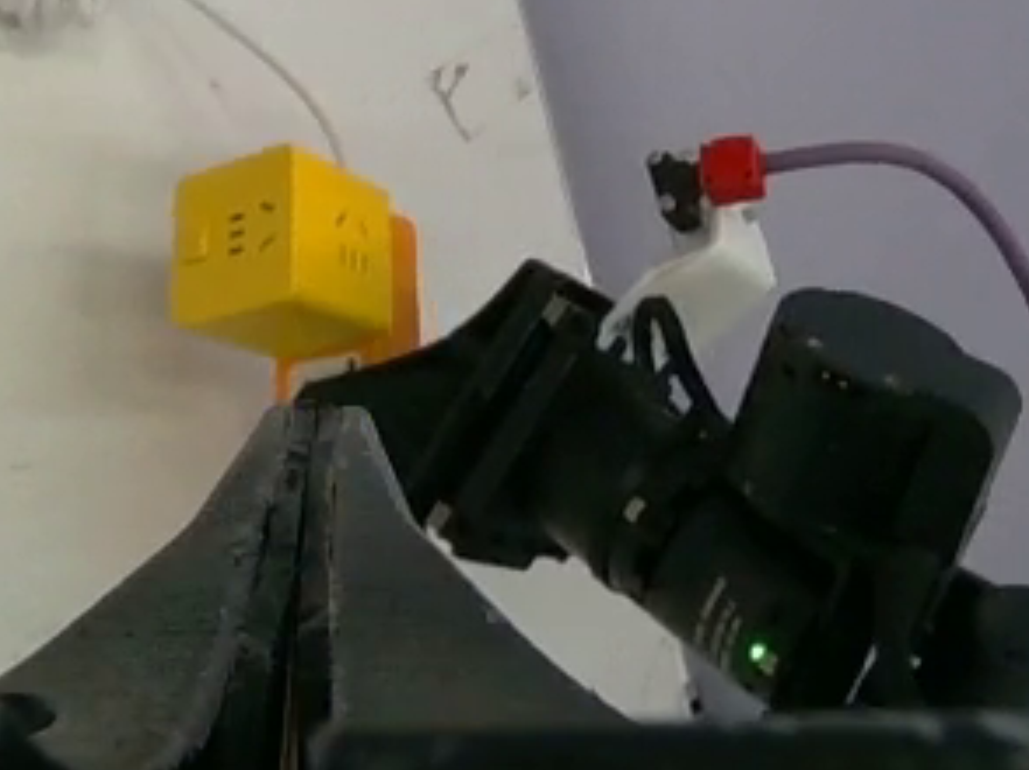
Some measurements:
[request] Is the yellow cube at (278,232) too wide for a 5 centimetres grip?
[reply] yes
[request] To be centred horizontally in the shot, must the yellow cube at (278,232) move to the right or to the left?
[reply] right
